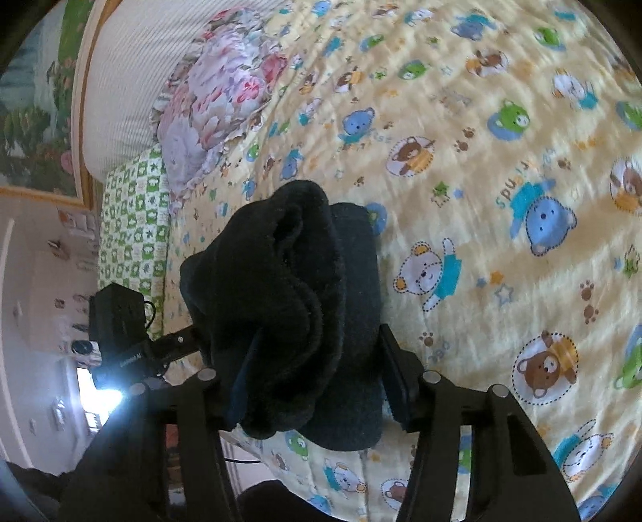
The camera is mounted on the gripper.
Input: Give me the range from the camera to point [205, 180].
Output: approx. 0.399 m
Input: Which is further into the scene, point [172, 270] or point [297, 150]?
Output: point [172, 270]
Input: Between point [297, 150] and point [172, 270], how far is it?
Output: approx. 0.448 m
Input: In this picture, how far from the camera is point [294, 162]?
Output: approx. 0.212 m
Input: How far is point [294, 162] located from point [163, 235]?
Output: approx. 0.524 m
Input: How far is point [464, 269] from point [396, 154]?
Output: approx. 0.080 m
